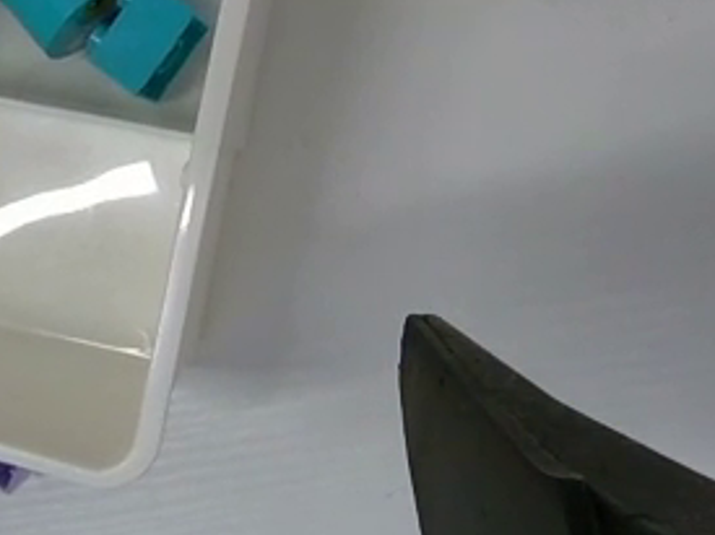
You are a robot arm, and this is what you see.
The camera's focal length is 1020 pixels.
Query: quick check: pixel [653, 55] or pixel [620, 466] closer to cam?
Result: Pixel [620, 466]
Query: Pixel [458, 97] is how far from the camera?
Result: 33.2 cm
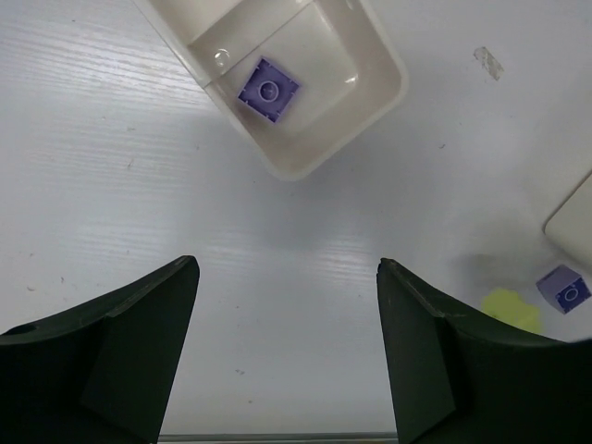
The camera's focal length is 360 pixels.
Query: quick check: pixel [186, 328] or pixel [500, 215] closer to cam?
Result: Pixel [186, 328]
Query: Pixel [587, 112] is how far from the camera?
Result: 29.7 cm
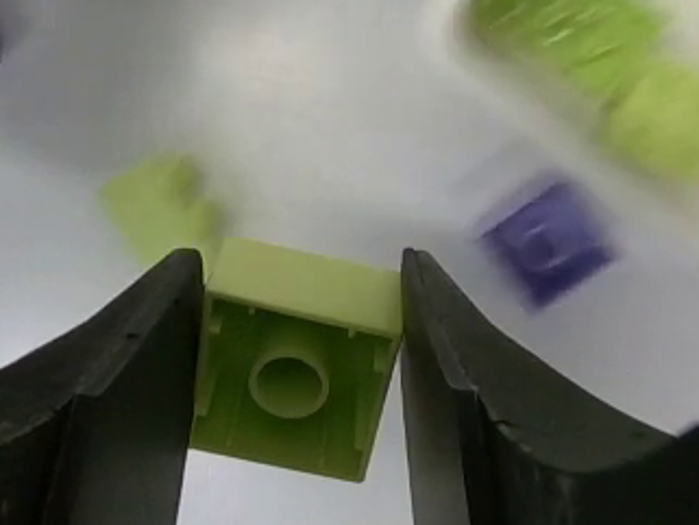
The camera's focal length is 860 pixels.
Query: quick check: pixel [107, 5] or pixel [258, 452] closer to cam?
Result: Pixel [258, 452]
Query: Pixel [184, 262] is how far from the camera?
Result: 13.5 cm
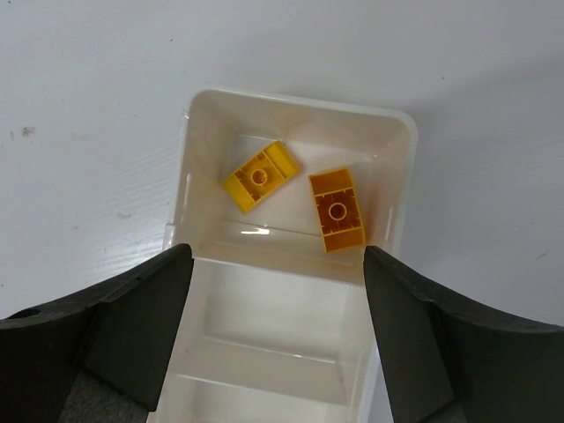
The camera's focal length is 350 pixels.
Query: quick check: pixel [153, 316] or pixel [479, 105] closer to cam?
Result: Pixel [153, 316]
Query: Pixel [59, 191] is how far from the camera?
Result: 31.3 cm
